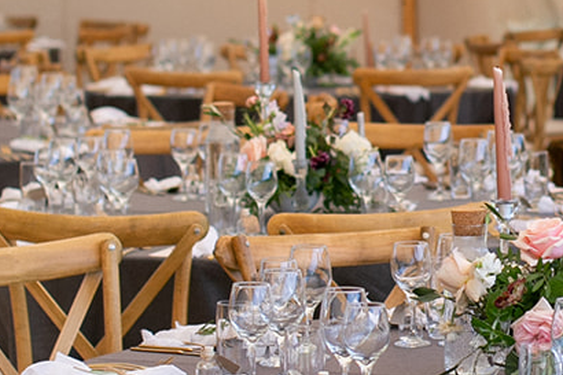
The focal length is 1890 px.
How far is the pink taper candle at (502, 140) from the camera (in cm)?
337.7
